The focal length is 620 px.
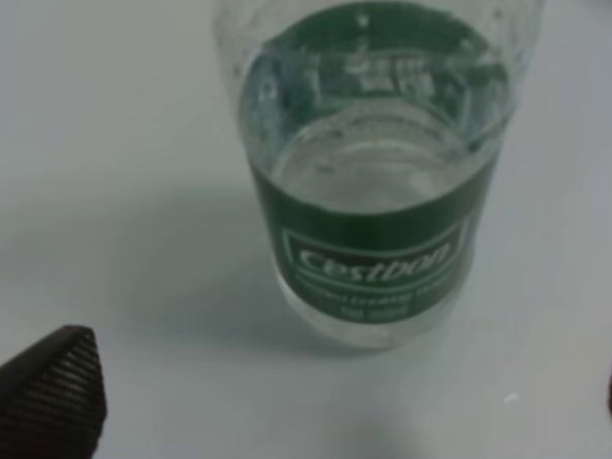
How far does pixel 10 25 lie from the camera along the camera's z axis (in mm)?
284

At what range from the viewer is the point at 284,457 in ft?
0.521

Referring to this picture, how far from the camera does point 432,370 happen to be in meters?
0.169

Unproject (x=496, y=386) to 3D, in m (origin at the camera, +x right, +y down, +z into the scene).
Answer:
(0.050, 0.041, 0.164)

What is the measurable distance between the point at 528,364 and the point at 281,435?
68mm

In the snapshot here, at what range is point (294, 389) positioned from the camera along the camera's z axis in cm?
16.9

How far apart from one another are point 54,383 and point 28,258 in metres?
0.116

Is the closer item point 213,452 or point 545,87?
point 213,452

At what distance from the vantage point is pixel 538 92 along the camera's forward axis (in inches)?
9.16

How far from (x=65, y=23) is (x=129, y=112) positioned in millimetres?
72

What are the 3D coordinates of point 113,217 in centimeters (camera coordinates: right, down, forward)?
(-6.5, -0.4, 21.2)

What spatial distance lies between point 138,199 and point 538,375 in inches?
5.46

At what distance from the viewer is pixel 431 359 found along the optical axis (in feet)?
0.562

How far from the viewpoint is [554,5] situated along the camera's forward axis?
263mm

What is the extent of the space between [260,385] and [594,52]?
7.13 inches

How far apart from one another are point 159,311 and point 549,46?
0.592 feet

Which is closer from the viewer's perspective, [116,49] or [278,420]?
[278,420]

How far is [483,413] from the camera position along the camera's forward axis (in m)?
0.160

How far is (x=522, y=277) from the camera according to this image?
185 mm

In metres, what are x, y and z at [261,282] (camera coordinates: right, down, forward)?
(-0.014, 0.016, 0.193)
